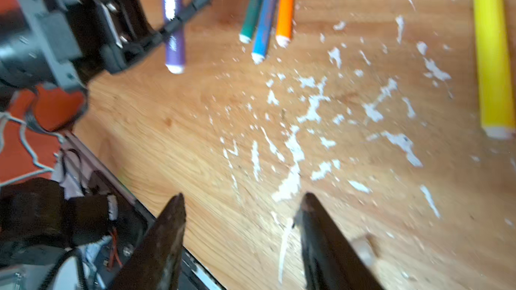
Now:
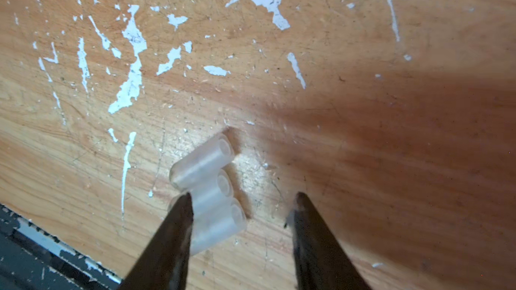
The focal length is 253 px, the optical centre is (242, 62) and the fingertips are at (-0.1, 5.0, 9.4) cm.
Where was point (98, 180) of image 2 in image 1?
[261, 250]
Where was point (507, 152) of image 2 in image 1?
out of view
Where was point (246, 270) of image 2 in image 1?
out of view
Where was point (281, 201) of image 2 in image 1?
out of view
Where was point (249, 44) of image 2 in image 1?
[387, 172]
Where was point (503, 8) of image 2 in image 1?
out of view
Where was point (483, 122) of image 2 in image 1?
out of view
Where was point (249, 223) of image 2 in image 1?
out of view
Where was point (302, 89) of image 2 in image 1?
[436, 218]
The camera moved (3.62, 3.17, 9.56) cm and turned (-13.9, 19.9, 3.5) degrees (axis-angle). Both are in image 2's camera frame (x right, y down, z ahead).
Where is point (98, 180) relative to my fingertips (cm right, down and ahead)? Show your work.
In image 1: (261, 250)
Lens distortion: small
With the camera's turn undone = (261, 250) rotated by (13.9, -19.9, -3.5) degrees = (183, 172)
Parallax in x = 183 - 98 = 85 px
Pixels from centre = 183 - 242 = -59 px
Depth = (focal length * move right - pixels from centre * move ahead) / parallax = (253 * 3.62 - (-59) * 9.56) / 85 = (915.86 - (-564.04)) / 85 = 1479.9 / 85 = 17.4 cm
Right of the camera ≈ -9.9 cm
Down from the camera ≈ 7.6 cm
From the fingertips = (right, down, depth) - fingertips = (-9.9, 7.6, 17.4) - (-0.1, 5.0, 9.4) = (-9.8, 2.6, 8.0) cm
Between the fingers? no
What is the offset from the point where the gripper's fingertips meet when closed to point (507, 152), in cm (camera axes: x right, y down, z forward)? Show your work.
In image 1: out of view, so can't triangulate
Depth by eye ≈ 10.5 cm
Right of the camera ≈ 11.0 cm
Down from the camera ≈ 3.5 cm
From the fingertips = (right, down, depth) - fingertips = (11.0, 3.5, 10.5) - (-0.1, 5.0, 9.4) = (11.1, -1.5, 1.1) cm
Between the fingers? no
